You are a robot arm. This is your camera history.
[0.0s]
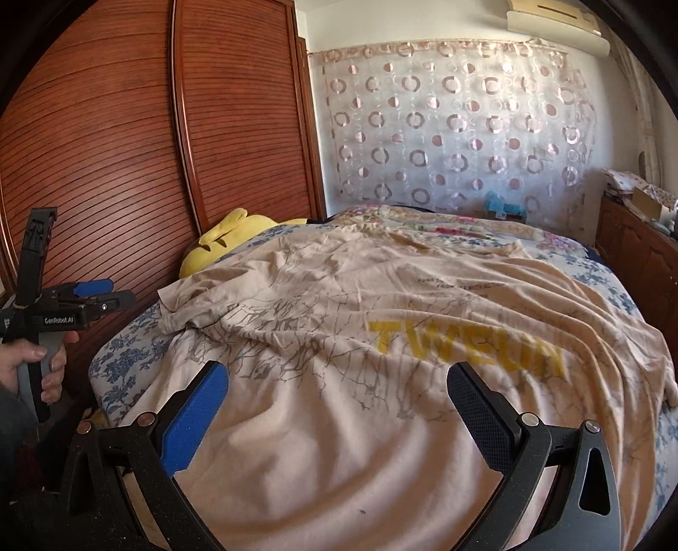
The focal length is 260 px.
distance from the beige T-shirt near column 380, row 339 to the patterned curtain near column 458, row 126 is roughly 1992 mm
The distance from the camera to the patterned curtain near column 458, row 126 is 1514 mm.
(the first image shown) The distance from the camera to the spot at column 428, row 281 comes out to 279 mm.
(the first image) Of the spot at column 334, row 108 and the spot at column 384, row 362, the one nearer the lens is the spot at column 384, row 362.
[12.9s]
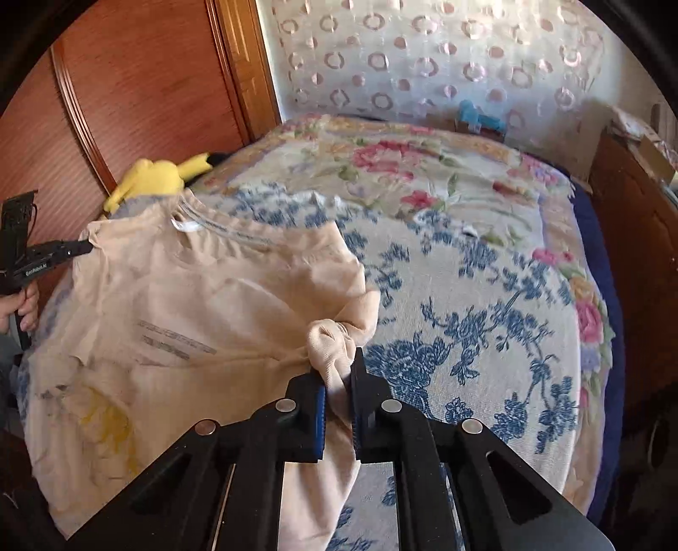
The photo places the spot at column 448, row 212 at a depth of 595 mm.
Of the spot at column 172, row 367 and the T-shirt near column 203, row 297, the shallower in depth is the spot at column 172, row 367.
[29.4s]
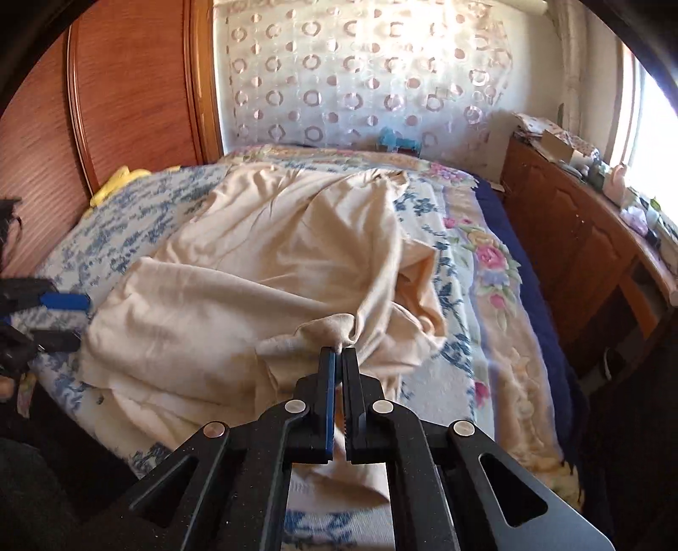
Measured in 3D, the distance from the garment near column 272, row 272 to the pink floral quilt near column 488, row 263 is 644 mm.
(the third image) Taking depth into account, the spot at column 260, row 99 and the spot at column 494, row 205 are 1912 mm apart.
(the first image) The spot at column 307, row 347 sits 213 mm from the camera.
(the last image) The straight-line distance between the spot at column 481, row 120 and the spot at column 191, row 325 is 2143 mm.
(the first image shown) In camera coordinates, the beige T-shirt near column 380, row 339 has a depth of 221 mm.
